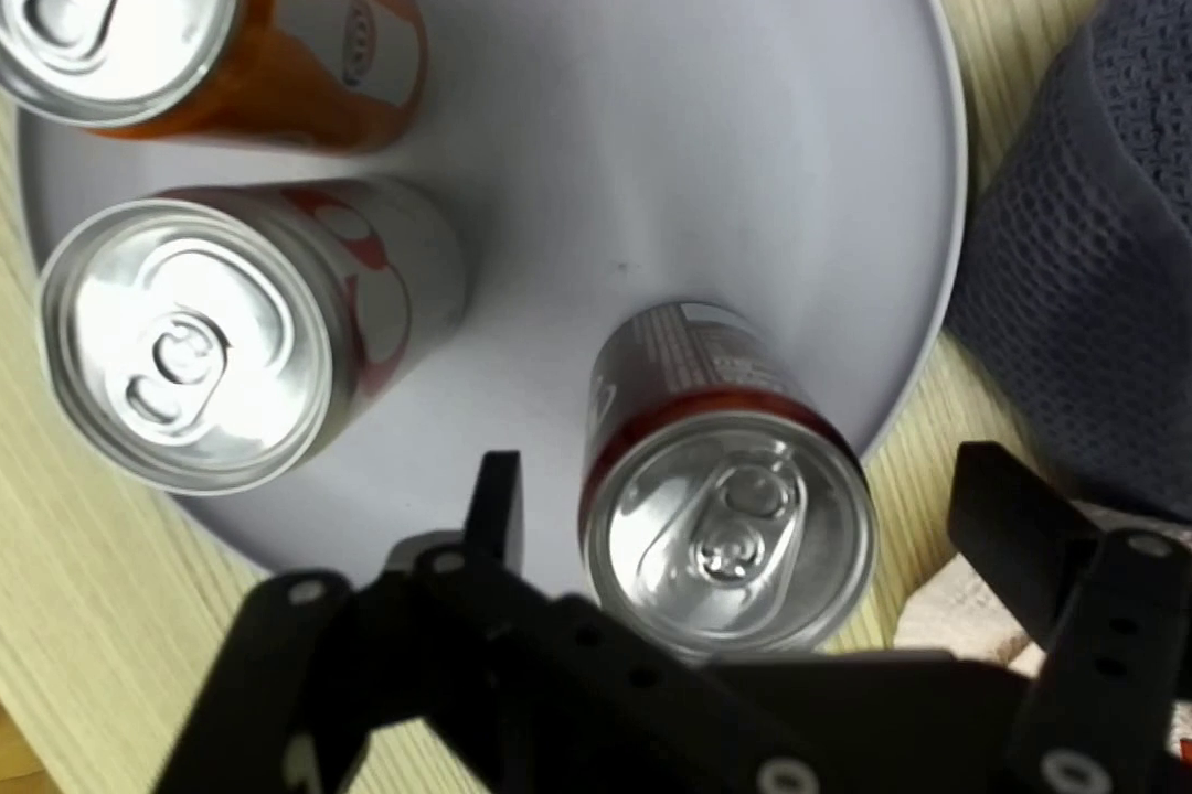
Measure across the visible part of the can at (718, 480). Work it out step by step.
Physical span ≈ 5.1 cm
Opposite edges: (584, 480), (864, 480)
Span in the image = 864 − 584 = 280 px
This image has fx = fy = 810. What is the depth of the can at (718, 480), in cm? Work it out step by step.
Distance = focal length × physical span ÷ span in the image = 810 × 5.1 ÷ 280 = 14.8 cm
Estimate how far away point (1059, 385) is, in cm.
21.5
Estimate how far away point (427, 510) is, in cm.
26.2
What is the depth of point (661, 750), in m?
0.073
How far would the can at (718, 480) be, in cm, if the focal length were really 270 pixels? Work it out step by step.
Distance = focal length × physical span ÷ span in the image = 270 × 5.1 ÷ 280 = 4.9 cm
